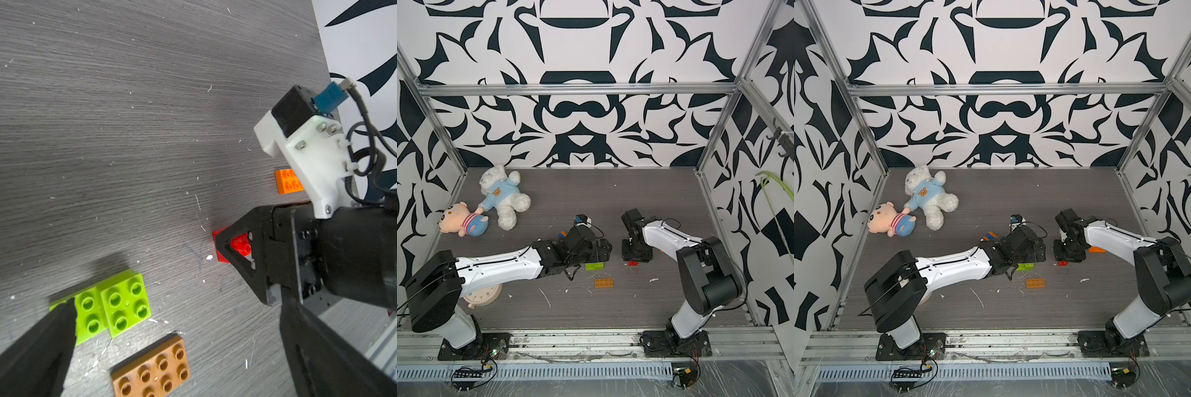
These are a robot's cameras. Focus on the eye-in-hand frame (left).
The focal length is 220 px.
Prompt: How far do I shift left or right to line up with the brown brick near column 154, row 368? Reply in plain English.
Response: Seen from the wrist camera, the brown brick near column 154, row 368 is offset from the fingertips by 0.016 m to the left.

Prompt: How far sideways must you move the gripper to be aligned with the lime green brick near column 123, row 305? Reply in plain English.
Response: To line the gripper up with the lime green brick near column 123, row 305, it needs to move 0.036 m to the left.

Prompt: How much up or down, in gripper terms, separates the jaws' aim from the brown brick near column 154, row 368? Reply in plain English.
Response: The up/down offset of the brown brick near column 154, row 368 from the tool axis, in the gripper frame, is 0.115 m down.

